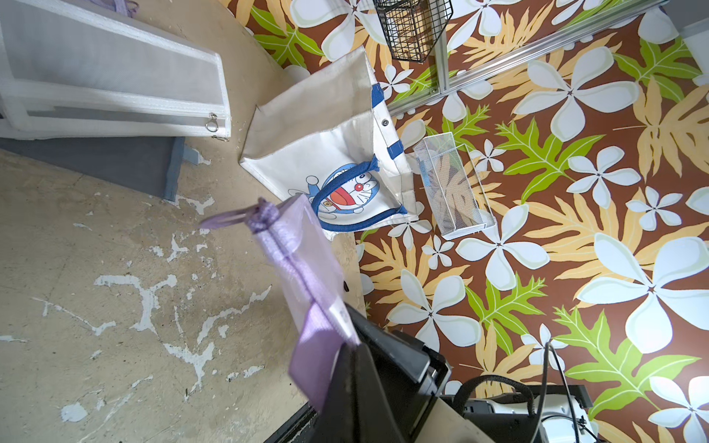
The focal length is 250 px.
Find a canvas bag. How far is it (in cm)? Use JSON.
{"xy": [323, 148], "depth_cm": 40.3}
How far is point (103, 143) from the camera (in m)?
0.251
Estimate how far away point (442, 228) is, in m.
0.702
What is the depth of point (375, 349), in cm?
18.8
